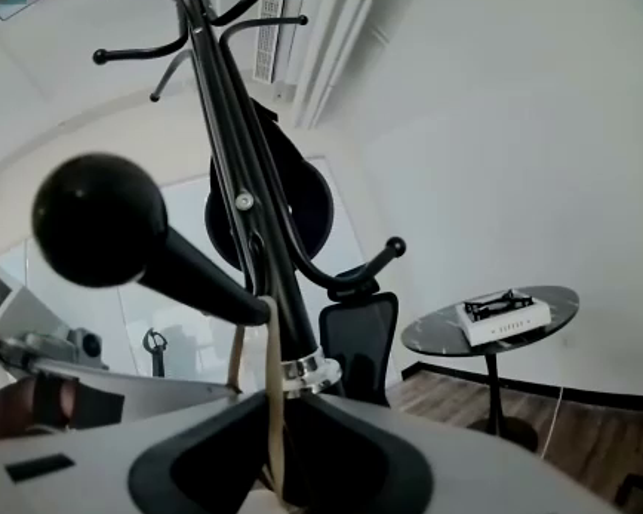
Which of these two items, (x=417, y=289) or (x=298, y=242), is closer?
(x=298, y=242)

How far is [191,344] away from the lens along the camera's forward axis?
1.478 metres

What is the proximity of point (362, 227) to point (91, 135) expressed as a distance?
3.109 m

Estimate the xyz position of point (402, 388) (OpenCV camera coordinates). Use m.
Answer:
(0.765, 1.151, 1.800)

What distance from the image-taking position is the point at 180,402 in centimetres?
6.9

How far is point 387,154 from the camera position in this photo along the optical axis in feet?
6.277

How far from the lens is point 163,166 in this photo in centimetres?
172.9

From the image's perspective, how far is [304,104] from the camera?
81.10 inches

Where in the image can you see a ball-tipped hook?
(102, 222)

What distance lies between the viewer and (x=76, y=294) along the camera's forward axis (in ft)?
3.984

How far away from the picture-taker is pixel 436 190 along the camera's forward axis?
1.573 meters

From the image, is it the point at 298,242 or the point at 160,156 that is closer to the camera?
the point at 298,242

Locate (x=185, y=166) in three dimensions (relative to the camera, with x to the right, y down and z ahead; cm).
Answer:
(-122.9, -88.8, 179.8)

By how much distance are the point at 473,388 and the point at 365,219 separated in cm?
171.5

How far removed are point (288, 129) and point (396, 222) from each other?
4.801ft

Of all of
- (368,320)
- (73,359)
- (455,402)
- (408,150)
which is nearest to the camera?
(73,359)

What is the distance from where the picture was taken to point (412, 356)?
6.701 ft

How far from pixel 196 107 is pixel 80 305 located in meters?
2.313
